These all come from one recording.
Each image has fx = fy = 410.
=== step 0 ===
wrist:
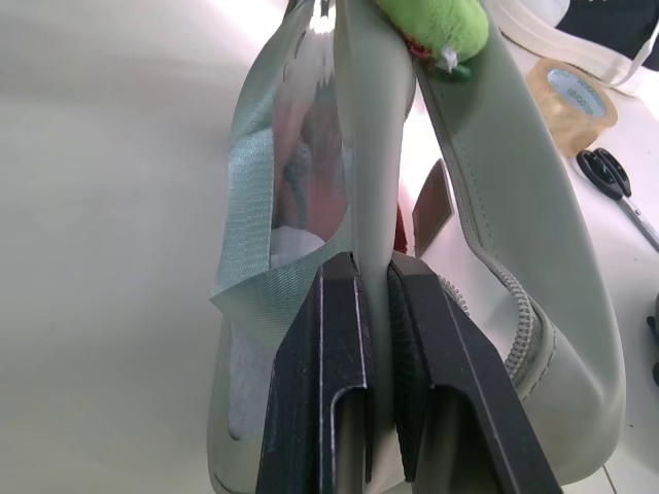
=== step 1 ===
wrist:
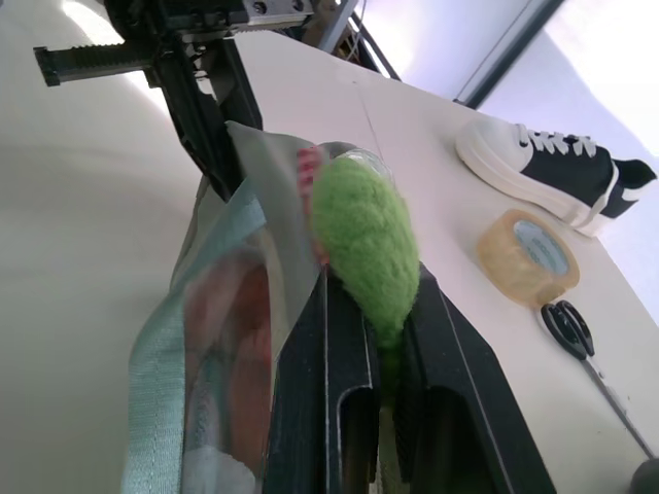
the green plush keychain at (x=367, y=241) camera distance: 6.6 cm
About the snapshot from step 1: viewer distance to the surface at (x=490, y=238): 43.8 cm
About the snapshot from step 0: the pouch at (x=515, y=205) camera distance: 11.9 cm
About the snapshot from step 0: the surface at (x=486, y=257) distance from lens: 11.1 cm
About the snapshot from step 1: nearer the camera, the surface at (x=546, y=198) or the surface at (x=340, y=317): the surface at (x=340, y=317)
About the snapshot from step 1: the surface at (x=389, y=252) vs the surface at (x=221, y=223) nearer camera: the surface at (x=389, y=252)
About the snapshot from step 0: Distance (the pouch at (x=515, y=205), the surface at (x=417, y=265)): 5.3 cm
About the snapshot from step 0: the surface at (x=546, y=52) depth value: 53.4 cm
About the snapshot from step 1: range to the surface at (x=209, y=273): 16.3 cm
